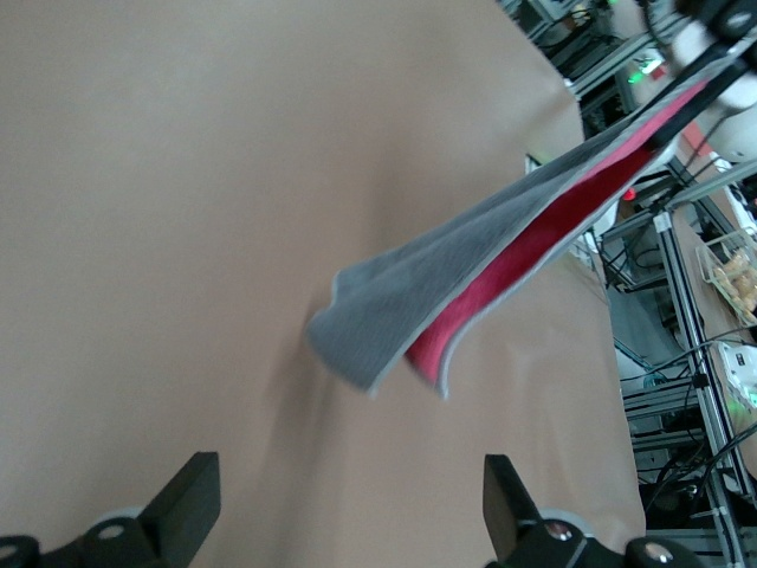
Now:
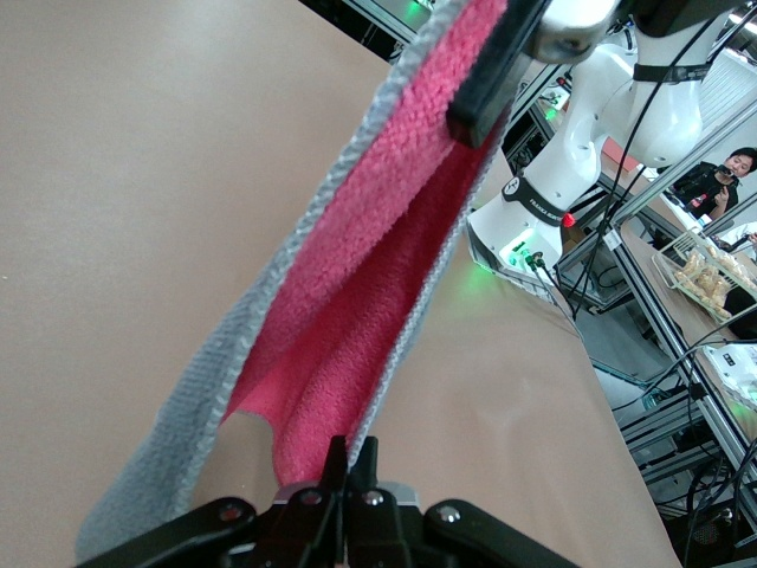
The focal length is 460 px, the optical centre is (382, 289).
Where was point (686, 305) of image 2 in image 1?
[716, 301]
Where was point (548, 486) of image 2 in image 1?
[550, 418]
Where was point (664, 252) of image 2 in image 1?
[710, 246]
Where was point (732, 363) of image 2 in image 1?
[742, 363]
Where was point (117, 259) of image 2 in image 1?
[244, 145]
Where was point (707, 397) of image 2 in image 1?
[708, 387]
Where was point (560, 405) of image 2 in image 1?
[576, 357]
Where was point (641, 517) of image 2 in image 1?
[620, 463]
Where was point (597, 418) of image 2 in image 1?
[605, 377]
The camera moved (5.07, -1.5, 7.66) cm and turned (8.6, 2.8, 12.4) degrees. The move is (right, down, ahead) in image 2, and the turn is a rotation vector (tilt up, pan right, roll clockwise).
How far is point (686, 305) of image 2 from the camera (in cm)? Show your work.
In image 1: (716, 301)
Lens distortion: small
Without the rotation = (716, 301) rotated by (-8.6, -2.8, -12.4) degrees = (686, 301)
Parallax in y = 301 - 305 = -4 px, too small to triangulate
Depth ≈ 156.5 cm
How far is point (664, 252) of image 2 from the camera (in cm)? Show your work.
In image 1: (710, 246)
Lens distortion: small
Without the rotation = (710, 246) rotated by (-8.6, -2.8, -12.4) degrees = (665, 251)
Parallax in x = 665 - 664 = 1 px, too small to triangulate
Depth ≈ 178.5 cm
